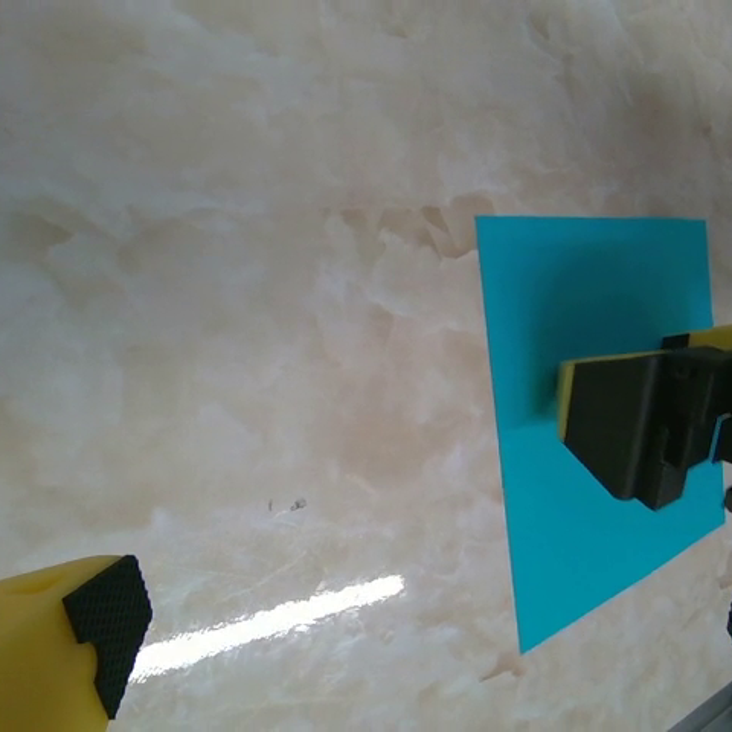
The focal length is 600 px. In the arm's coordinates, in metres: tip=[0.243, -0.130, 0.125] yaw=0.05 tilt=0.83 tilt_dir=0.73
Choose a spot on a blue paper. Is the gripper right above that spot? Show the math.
Blue paper: pixel (577, 288)
Spot straight below the gripper: (195, 491)
Offset right in the image: about 0.180 m
Offset up in the image: about 0.080 m
Image right, in the arm's axes = (cos(yaw), sin(yaw)) = (cos(0.05), sin(0.05)) = (0.999, 0.050)
Image up, in the arm's axes = (-sin(yaw), cos(yaw)) = (-0.050, 0.999)
Move = offset right * image right + offset up * image up = 0.180 * (0.999, 0.050) + 0.080 * (-0.050, 0.999) = (0.176, 0.089) m
Goal = tip + move = (0.243, -0.130) + (0.176, 0.089) = (0.419, -0.041) m
Distance to move = sqrt(0.176^2 + 0.089^2) = 0.197 m
Lined up (within 0.02 m)? 0.197 >= 0.02, so no
